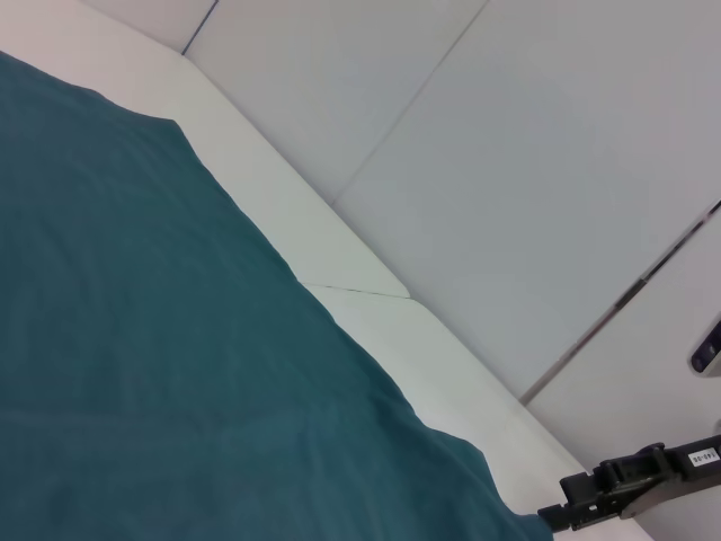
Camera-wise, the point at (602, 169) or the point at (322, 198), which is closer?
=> the point at (602, 169)
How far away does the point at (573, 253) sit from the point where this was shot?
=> approximately 80.3 cm
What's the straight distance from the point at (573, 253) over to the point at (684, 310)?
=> approximately 13.1 cm
